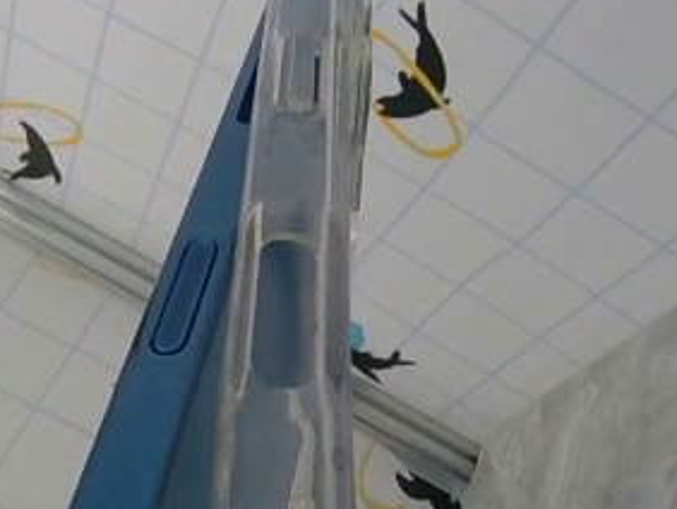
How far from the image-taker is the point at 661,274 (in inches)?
26.48

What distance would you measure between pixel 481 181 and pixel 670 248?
0.441 ft

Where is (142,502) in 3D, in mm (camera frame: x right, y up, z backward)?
(-18, -22, -81)

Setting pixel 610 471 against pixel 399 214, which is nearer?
pixel 610 471

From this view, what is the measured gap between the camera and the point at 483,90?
618mm

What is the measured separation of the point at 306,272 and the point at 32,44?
68.9 centimetres

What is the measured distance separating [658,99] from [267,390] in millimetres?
540

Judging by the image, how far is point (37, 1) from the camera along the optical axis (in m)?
0.689

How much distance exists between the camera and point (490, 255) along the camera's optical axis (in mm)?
720

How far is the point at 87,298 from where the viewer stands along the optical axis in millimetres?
858

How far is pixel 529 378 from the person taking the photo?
2.643 feet

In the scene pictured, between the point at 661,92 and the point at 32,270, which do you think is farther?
the point at 32,270

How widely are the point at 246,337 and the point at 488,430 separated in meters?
0.824

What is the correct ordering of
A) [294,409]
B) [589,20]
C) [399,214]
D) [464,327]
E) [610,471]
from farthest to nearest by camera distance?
1. [464,327]
2. [399,214]
3. [610,471]
4. [589,20]
5. [294,409]

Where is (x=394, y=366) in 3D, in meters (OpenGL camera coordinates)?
(0.051, -0.103, -0.864)

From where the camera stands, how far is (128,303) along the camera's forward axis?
34.35 inches

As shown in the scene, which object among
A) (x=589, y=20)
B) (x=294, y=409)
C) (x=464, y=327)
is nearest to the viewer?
(x=294, y=409)

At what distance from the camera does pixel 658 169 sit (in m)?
0.615

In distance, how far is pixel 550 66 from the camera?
1.936 ft

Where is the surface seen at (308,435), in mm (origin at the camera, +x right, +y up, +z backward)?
(-3, -16, -81)

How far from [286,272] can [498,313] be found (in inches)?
26.87

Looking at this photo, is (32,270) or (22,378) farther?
(32,270)

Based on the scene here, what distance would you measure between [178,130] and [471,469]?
1.393ft
